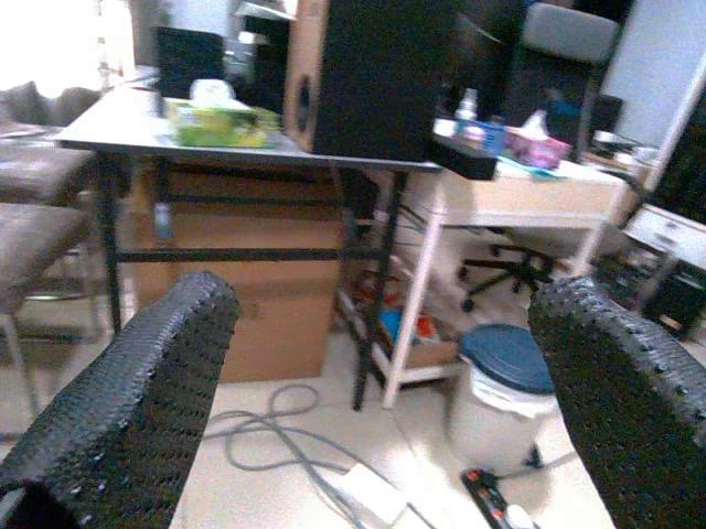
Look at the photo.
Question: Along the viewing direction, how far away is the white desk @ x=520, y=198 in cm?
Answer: 106.7 centimeters.

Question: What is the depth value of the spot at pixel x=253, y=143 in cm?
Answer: 81.9 centimeters.

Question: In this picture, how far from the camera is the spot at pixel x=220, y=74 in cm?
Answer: 96.1 centimeters.

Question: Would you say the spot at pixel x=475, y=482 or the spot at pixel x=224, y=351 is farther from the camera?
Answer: The spot at pixel x=475, y=482.

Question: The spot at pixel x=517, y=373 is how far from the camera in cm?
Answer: 97.3 centimeters.

